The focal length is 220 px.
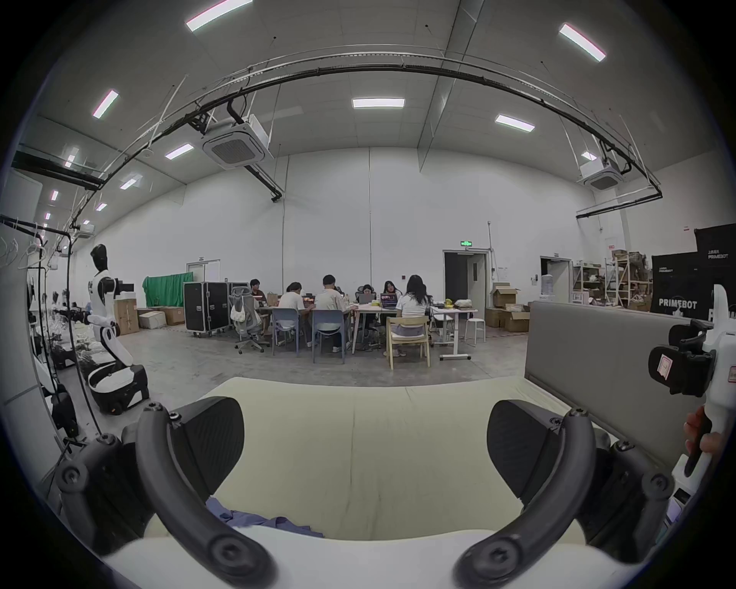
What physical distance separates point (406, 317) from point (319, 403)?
192.8 cm

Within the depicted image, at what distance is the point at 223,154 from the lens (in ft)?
8.216

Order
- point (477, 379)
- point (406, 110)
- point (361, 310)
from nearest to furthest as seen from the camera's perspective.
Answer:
1. point (477, 379)
2. point (361, 310)
3. point (406, 110)

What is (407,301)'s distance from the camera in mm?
2797

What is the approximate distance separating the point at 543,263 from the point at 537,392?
7.906 meters

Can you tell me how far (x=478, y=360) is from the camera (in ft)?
9.579

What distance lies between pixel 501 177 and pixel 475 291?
4.097 m

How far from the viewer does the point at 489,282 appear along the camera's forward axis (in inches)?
235.02

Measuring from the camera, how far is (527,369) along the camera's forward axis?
1136 millimetres

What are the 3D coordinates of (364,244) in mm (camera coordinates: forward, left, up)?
(5981, 103, 1432)

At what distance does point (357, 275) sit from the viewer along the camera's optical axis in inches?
236.90

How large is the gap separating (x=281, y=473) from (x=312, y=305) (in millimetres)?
3073

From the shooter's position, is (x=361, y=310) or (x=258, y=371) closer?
(x=258, y=371)

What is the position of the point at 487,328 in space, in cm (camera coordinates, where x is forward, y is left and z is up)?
(529.2, -321.9, -88.3)

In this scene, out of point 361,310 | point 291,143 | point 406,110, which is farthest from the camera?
point 291,143

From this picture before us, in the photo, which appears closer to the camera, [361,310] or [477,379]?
[477,379]

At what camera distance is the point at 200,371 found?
7.643 ft

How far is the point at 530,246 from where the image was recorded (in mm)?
5907

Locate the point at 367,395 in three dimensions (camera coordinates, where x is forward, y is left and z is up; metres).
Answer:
(1.139, 0.004, -0.558)

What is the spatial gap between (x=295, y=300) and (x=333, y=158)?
4991 mm

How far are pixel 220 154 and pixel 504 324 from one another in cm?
724.7

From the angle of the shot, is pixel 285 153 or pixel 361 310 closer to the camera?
pixel 361 310

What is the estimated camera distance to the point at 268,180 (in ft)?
16.203
